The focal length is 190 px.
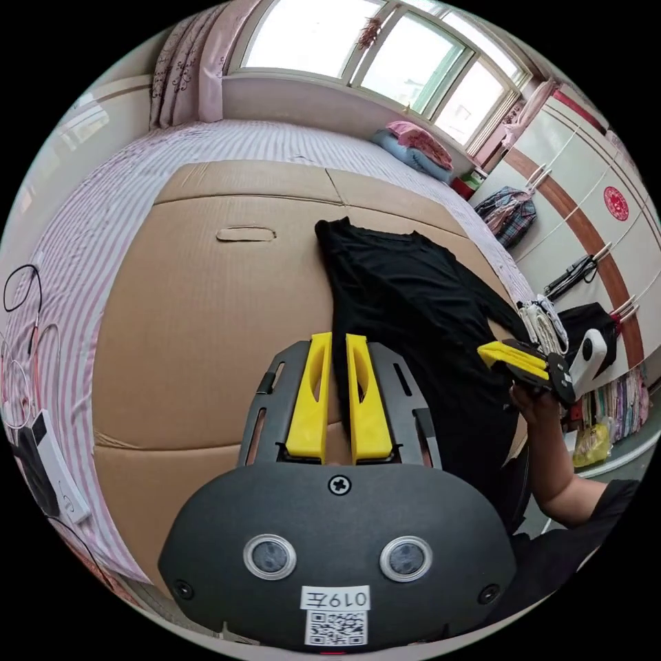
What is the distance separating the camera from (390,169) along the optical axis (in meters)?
1.001

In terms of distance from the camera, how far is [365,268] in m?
0.413

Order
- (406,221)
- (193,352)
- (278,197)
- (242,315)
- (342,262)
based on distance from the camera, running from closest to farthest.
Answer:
(193,352), (242,315), (342,262), (278,197), (406,221)

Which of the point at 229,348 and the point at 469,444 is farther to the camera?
the point at 469,444

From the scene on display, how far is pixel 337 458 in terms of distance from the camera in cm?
24.9

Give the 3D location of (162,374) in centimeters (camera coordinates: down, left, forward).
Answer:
(5.7, 24.6, 21.1)

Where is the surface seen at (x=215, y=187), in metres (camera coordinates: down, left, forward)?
(-0.432, 0.345, 0.407)

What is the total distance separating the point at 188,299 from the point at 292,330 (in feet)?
0.620

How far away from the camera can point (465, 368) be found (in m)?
0.384

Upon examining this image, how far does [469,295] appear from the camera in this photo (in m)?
0.535

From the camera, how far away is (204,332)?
26.0 centimetres

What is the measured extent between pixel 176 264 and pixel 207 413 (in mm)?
282

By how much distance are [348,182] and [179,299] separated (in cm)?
72.9

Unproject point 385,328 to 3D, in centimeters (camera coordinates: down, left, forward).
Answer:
(-1.2, -10.1, 36.2)

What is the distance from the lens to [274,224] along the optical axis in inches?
16.07

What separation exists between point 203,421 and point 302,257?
34.7 centimetres

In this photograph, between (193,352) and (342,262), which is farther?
(342,262)

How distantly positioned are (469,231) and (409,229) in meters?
0.794

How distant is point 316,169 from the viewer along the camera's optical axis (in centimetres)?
61.1

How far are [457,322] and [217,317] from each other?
53.6cm

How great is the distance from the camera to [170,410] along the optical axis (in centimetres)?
19.7

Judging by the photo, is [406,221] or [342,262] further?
[406,221]

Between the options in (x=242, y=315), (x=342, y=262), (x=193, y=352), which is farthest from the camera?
(x=342, y=262)
